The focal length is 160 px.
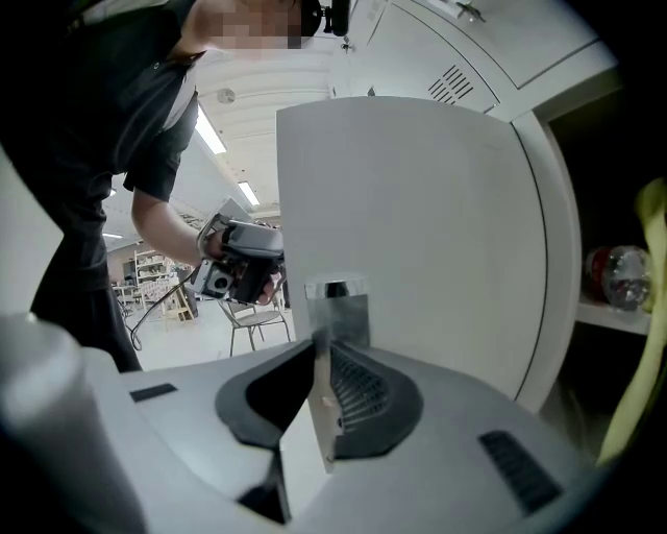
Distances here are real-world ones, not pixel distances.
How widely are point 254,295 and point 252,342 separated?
1.66 m

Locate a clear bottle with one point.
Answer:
(620,275)

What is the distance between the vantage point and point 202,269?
18.4cm

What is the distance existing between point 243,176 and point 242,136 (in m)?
1.24

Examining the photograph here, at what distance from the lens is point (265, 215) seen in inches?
174.85

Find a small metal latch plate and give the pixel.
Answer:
(336, 308)

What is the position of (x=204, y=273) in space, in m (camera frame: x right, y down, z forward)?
(-0.167, 0.011, 0.182)

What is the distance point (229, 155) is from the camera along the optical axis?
221.3cm

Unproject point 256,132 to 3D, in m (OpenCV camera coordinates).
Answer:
(-1.094, -2.052, 1.881)

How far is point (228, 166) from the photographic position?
2.48m

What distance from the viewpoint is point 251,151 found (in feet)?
7.49

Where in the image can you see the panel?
(417, 231)

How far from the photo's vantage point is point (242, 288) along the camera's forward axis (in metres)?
0.20

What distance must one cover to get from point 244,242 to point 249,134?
2.85m

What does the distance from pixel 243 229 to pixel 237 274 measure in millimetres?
68

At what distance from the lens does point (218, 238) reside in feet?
0.61

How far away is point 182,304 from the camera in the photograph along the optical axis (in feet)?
11.12
